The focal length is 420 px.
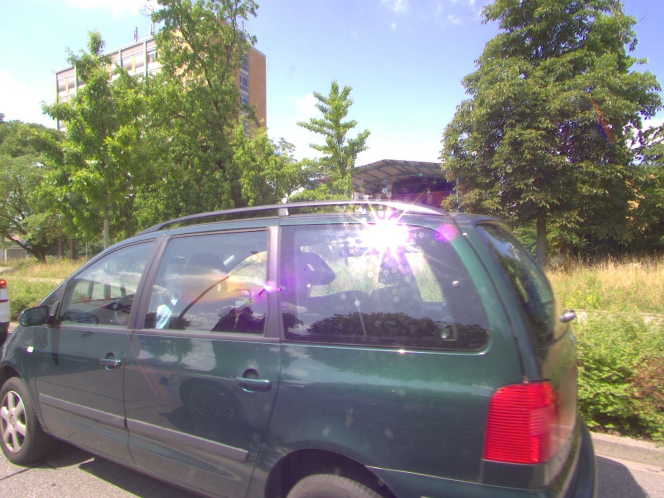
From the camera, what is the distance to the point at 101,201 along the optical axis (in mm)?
8324

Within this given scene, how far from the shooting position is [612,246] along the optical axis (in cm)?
1818

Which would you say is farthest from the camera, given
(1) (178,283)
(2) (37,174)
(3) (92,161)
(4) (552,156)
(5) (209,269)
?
(2) (37,174)

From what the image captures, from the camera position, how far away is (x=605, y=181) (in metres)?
13.2

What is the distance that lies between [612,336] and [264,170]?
16.7 meters

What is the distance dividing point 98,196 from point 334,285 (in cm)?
777

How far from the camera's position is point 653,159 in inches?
770

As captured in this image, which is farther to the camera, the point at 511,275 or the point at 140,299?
the point at 140,299

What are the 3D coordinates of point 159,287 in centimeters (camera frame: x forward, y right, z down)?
(246, -103, 22)

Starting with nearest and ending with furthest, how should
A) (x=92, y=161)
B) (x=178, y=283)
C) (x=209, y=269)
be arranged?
1. (x=209, y=269)
2. (x=178, y=283)
3. (x=92, y=161)

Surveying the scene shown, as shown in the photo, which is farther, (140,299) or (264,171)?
(264,171)

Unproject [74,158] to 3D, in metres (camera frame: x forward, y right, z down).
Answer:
(7.88, -4.89, -1.64)

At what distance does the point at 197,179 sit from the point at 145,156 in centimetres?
1341

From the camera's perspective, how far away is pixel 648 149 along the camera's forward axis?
17.8 meters

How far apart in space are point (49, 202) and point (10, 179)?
17.0 m

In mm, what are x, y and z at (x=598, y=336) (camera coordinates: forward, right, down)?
(4083, 2613, 832)

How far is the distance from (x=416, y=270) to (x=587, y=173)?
13.6 meters

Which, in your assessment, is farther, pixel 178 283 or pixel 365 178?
pixel 365 178

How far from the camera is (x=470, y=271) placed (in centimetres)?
150

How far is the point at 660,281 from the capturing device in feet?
36.0

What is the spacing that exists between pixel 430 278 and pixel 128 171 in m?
8.72

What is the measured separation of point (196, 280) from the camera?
9.83 ft

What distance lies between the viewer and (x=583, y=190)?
1275 centimetres
